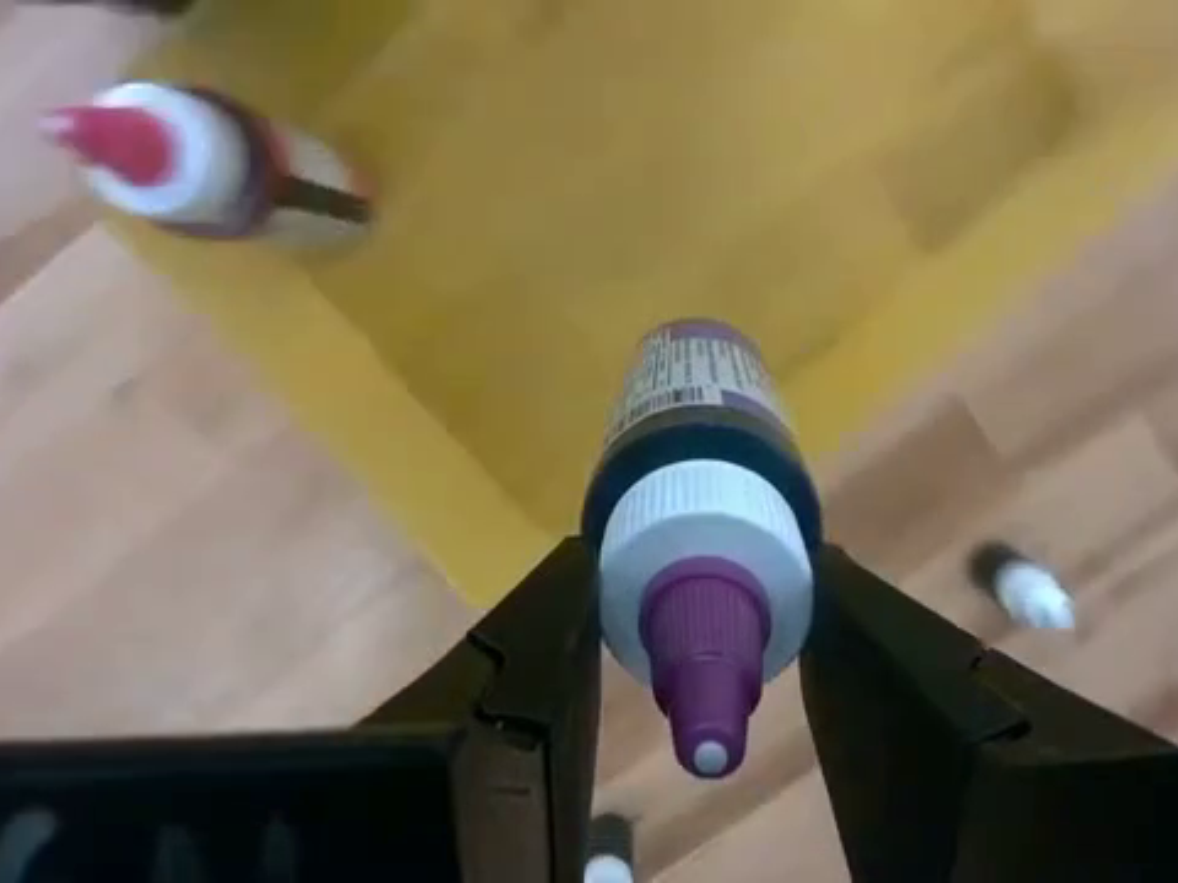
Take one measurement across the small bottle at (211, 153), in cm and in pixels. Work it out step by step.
Real size ≈ 3.2 cm
Edge pixels: (181, 231), (232, 101)
Apparent size = sqrt((232 - 181)^2 + (231 - 101)^2) = 140 px
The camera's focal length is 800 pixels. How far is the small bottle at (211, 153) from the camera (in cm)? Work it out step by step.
Distance = focal length * real size / apparent size = 800 * 3.2 / 140 = 18.3 cm
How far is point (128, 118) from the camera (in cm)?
16.0
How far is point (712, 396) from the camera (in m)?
0.11
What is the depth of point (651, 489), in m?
0.10
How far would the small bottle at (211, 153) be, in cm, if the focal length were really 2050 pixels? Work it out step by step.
Distance = focal length * real size / apparent size = 2050 * 3.2 / 140 = 46.9 cm
